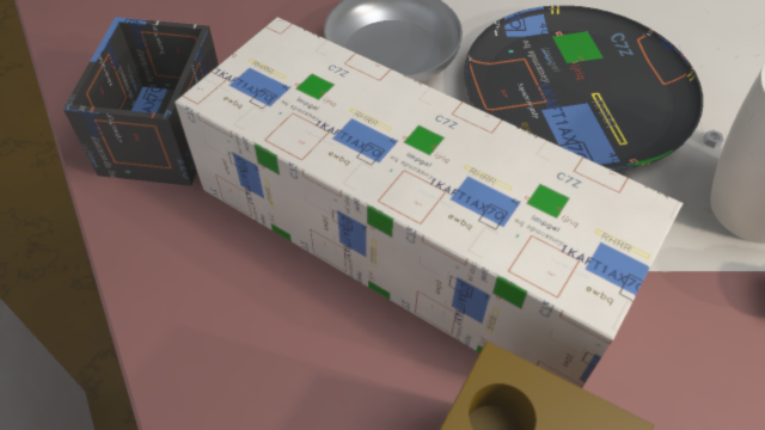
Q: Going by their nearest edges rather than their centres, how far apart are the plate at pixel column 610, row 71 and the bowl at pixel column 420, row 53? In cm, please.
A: Roughly 0.7 centimetres
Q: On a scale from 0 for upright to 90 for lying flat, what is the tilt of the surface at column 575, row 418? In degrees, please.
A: Roughly 90°
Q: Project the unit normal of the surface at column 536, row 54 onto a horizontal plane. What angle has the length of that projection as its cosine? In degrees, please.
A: Roughly 90°
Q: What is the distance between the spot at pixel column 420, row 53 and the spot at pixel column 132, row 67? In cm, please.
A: Roughly 18.4 centimetres
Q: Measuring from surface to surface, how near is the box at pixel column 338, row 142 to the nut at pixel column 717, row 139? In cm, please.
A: Roughly 11.8 centimetres
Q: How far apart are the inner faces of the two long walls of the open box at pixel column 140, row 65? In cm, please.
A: Roughly 5.0 centimetres
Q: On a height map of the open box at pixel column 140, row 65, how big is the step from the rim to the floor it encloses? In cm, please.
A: Roughly 5.1 centimetres
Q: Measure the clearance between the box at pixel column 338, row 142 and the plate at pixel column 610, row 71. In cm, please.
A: Roughly 4.0 centimetres
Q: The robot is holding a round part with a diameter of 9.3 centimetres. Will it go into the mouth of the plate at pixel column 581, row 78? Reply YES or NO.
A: YES
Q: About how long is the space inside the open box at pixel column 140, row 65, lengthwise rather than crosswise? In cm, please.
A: Roughly 6.9 centimetres
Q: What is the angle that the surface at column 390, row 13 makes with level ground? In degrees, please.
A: Roughly 35°
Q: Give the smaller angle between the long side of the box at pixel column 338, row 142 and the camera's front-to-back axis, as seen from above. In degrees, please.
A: Roughly 57°
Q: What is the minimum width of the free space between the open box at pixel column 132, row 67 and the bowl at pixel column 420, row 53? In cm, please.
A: Roughly 6.9 centimetres
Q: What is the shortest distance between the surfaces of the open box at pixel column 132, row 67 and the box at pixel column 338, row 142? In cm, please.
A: Roughly 0.8 centimetres
